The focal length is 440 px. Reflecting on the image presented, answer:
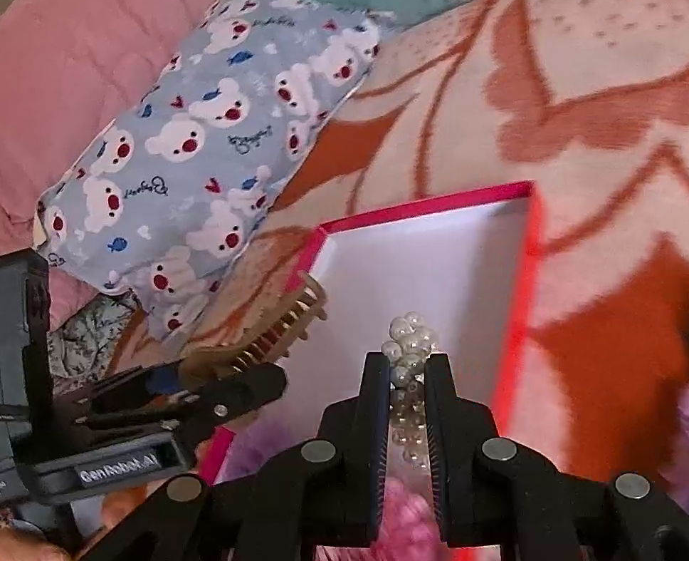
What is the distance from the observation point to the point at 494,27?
40.1cm

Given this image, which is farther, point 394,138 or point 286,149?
point 286,149

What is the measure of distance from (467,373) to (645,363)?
0.338 ft

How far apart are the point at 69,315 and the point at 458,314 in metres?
0.57

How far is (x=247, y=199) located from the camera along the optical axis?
536mm

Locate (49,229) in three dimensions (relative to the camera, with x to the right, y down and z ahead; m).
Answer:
(-0.411, -0.062, 0.505)

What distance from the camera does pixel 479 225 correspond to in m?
0.31

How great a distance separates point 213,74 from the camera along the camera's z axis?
51.0cm

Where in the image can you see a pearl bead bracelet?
(411, 333)

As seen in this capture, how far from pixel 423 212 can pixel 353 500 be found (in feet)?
0.96

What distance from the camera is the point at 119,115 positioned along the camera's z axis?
513 millimetres

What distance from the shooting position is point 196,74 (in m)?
0.51

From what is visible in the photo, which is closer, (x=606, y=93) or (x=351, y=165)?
(x=606, y=93)

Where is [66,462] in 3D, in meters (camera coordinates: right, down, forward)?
(-0.106, 0.069, 0.130)

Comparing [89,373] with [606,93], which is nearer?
[606,93]

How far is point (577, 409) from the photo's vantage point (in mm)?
198

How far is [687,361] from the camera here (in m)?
0.17

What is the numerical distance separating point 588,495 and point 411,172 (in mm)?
382
